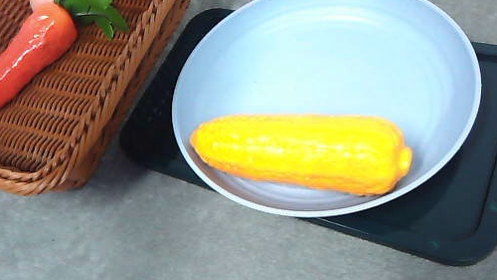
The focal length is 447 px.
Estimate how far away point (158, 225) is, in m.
0.32
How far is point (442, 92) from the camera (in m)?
0.29
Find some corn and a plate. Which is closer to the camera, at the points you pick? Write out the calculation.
Corn: pixel (300, 153), depth: about 26.4 cm
Plate: pixel (330, 24), depth: about 34.7 cm
Depths: 26.4 < 34.7
Closer: corn
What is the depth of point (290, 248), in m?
0.28
